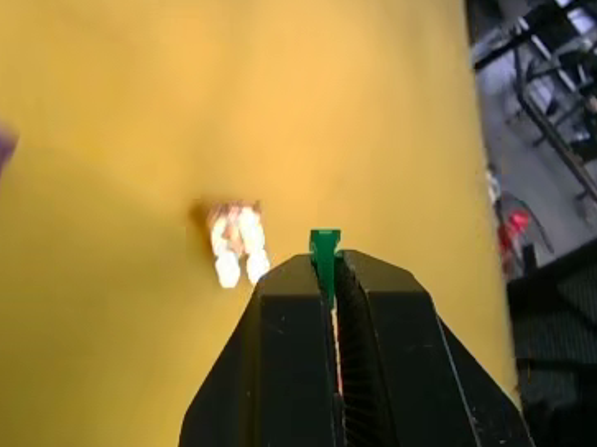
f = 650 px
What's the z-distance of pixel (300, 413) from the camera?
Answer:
2.4 in
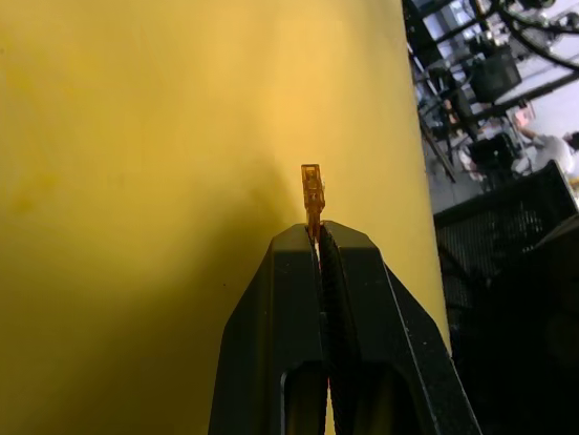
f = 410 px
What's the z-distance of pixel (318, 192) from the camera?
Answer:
4.0 in
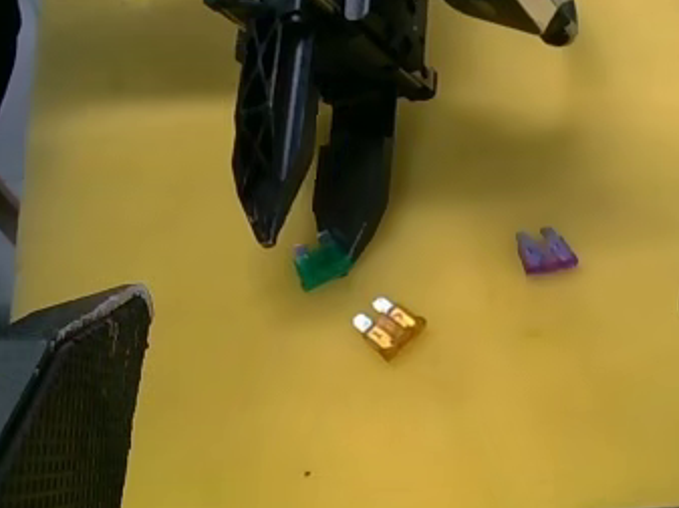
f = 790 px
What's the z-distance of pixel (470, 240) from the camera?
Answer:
11.0 in
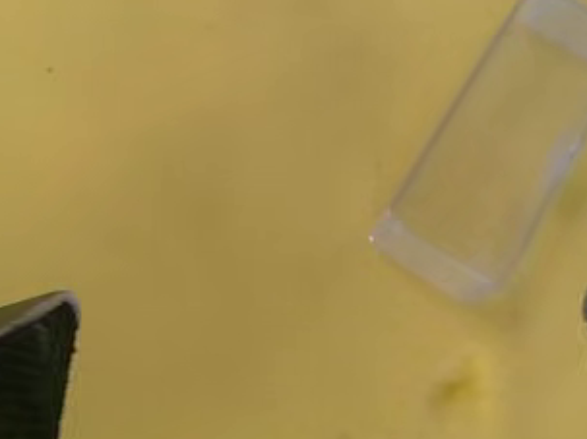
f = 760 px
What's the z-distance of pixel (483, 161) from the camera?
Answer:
8.9 in
